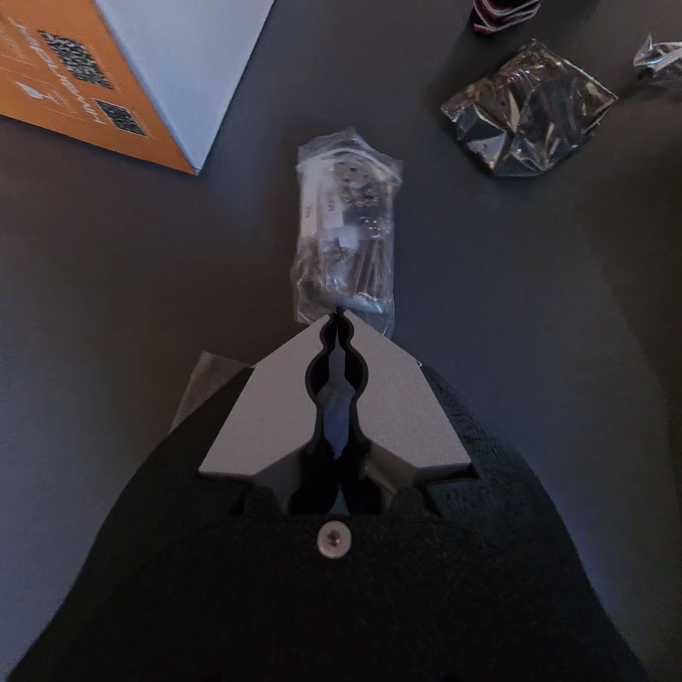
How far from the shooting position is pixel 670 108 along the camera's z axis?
0.20m

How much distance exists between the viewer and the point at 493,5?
18.2cm

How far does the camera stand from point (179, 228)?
0.17 metres

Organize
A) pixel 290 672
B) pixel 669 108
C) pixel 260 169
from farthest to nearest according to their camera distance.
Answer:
pixel 669 108, pixel 260 169, pixel 290 672

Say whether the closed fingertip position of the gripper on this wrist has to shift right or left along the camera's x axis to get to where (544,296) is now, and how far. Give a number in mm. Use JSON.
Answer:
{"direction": "right", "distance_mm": 125}

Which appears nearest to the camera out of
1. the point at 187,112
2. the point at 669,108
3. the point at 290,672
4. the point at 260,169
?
the point at 290,672

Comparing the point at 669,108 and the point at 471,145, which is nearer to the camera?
the point at 471,145

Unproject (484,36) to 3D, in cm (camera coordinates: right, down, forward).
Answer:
(10.0, -21.2, 19.9)

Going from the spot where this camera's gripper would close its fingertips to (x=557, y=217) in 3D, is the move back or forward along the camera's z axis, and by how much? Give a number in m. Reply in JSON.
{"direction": "forward", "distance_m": 0.031}

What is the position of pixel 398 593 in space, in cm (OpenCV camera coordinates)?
(0.9, 3.9, 4.4)

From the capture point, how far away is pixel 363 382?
0.09 meters

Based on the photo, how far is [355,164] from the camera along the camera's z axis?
15.0 centimetres

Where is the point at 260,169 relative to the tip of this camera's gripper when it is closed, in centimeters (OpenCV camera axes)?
(-4.9, -8.9, 2.1)

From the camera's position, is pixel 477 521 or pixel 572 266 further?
pixel 572 266

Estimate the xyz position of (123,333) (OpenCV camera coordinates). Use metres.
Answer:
(-0.117, -0.004, 0.154)

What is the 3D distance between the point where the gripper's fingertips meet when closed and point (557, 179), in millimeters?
172

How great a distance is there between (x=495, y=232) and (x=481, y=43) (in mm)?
139

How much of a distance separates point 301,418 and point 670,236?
26.7cm

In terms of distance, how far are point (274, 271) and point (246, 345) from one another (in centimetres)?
4.5

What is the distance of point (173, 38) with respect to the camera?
0.12 meters

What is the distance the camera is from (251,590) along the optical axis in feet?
0.14

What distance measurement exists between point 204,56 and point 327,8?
112mm

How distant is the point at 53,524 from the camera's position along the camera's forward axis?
0.455ft

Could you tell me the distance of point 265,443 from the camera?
0.07 metres

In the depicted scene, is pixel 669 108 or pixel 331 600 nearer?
pixel 331 600
